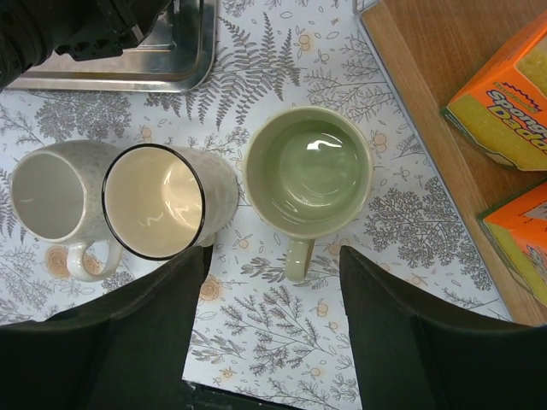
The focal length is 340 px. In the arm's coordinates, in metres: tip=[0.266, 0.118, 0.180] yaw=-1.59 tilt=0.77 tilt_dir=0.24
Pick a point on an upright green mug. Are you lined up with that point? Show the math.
Upright green mug: pixel (308, 172)
Going straight down, the gripper lands at: (315, 207)
Gap right in the picture ≈ -0.008 m
Gap up in the picture ≈ 0.031 m
Picture right, in the arm's axes = (cos(yaw), sin(yaw)) = (cos(-1.59), sin(-1.59)) = (-0.019, -1.000)
Picture up, in the arm's axes = (-sin(yaw), cos(yaw)) = (1.000, -0.019)
Move = gap right · picture right + gap up · picture up = -0.008 · (-0.019, -1.000) + 0.031 · (1.000, -0.019) = (0.031, 0.007) m
Target = tip + move = (0.266, 0.118) + (0.031, 0.007) = (0.297, 0.125) m
Length of the move = √(0.031² + 0.007²) = 0.032 m
Lined up (within 0.02 m)? 0.032 ≥ 0.02, so no
